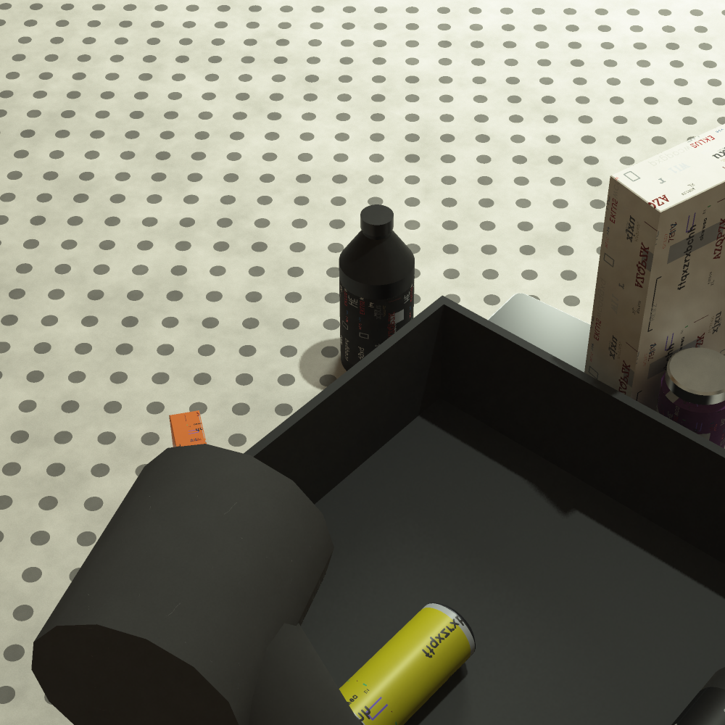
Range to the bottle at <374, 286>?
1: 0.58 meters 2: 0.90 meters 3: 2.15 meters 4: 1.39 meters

4: 1.39 meters

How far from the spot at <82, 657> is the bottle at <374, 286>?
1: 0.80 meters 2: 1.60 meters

1: 0.80 meters

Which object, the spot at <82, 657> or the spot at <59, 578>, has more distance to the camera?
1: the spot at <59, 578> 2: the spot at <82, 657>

1: the spot at <59, 578>

